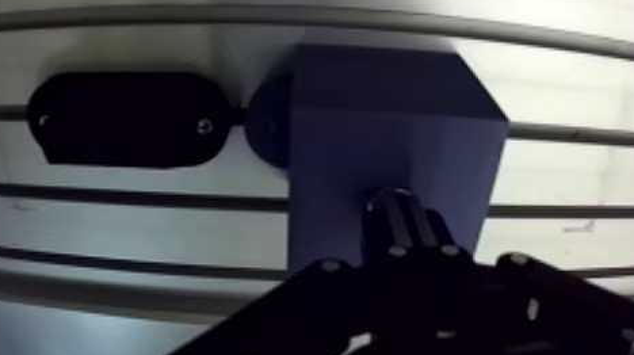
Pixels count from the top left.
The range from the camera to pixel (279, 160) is 10 in.
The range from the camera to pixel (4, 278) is 12 in.
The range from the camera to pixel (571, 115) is 10 in.
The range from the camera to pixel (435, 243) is 6 in.
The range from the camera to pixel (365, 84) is 7 in.
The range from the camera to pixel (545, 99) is 9 in.
